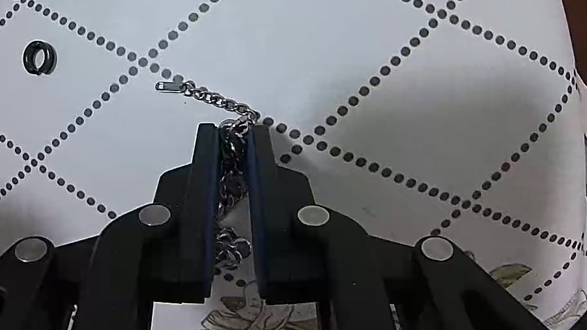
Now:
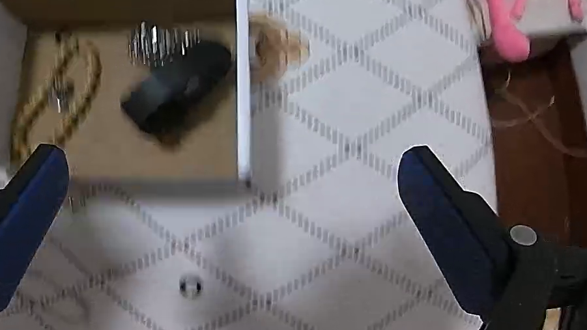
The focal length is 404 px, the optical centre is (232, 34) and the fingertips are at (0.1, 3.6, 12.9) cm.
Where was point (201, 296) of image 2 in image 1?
[55, 66]
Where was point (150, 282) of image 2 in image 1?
out of view
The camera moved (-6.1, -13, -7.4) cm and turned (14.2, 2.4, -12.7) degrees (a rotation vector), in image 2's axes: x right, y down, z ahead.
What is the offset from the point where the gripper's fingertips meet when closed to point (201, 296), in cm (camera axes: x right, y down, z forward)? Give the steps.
In image 1: (55, 66)
Lens distortion: large, but it mostly cancels out here
Without the rotation = (55, 66) rotated by (-14.2, -2.4, 12.7) degrees = (13, 127)
Parallax in x = 13 - 201 = -188 px
Pixels from centre = 13 - 232 = -219 px
Depth = (focal length * move right - pixels from centre * move ahead) / parallax = (404 * (-6.1) - (-219) * (-7.4)) / (-188) = (-2464.4 - 1620.6) / (-188) = -4085 / (-188) = 21.7 cm
Right of the camera ≈ -1.9 cm
Down from the camera ≈ 16.7 cm
Offset = (right, down, depth) - fingertips = (-1.9, 16.7, 21.7) - (0.1, 3.6, 12.9) = (-2.0, 13.1, 8.8) cm
Between the fingers? no
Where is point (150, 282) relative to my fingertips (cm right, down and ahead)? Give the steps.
In image 1: out of view, so can't triangulate
Estimated depth ≈ 21.6 cm
Right of the camera ≈ -5.1 cm
Down from the camera ≈ 15.7 cm
Offset = (right, down, depth) - fingertips = (-5.1, 15.7, 21.6) - (0.1, 3.6, 12.9) = (-5.2, 12.1, 8.7) cm
Between the fingers? no
